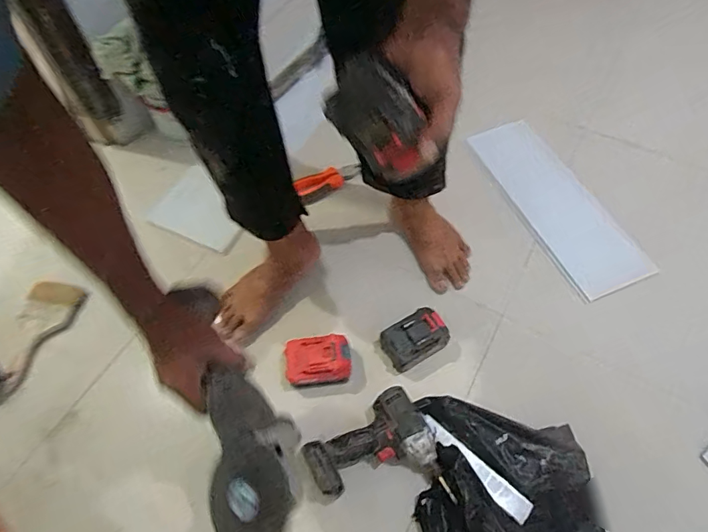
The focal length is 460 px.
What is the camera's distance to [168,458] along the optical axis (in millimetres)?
794

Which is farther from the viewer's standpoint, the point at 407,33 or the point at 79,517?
the point at 79,517

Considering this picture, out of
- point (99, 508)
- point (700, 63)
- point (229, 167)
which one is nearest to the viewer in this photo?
point (229, 167)

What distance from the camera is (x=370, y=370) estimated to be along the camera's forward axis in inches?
33.46

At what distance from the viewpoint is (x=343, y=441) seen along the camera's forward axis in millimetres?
732

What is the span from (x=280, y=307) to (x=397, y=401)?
0.962 ft

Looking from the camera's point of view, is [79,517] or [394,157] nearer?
[394,157]

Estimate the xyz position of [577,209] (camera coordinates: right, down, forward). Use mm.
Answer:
(519, -131, 1064)

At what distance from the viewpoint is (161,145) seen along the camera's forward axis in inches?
43.45

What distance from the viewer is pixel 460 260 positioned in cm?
93.7

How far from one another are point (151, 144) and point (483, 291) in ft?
2.75

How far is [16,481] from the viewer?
2.478 ft

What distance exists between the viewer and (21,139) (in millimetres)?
419

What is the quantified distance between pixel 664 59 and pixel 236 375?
1.76m

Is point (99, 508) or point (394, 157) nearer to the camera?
point (394, 157)

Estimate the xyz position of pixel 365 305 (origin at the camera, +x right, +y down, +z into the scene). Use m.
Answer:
(0.022, 0.079, 0.923)

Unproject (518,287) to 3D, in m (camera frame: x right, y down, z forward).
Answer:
(0.347, 0.046, 0.969)

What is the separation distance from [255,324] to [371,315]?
22.6cm

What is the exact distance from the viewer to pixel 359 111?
0.47 m

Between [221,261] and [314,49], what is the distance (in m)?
0.67

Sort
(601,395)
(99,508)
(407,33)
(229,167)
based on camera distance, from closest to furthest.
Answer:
1. (407,33)
2. (229,167)
3. (99,508)
4. (601,395)

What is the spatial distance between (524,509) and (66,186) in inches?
29.44

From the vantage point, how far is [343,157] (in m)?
1.34
